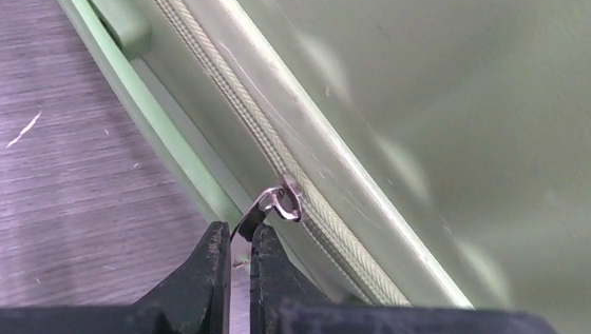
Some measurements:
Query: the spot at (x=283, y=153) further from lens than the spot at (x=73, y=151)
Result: Nope.
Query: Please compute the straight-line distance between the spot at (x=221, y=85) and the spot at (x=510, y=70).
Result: 7 cm.
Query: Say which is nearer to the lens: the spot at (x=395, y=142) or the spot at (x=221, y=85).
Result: The spot at (x=395, y=142).
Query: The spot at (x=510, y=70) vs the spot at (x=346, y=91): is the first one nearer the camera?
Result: Yep.
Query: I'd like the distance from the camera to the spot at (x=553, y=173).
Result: 8 cm.
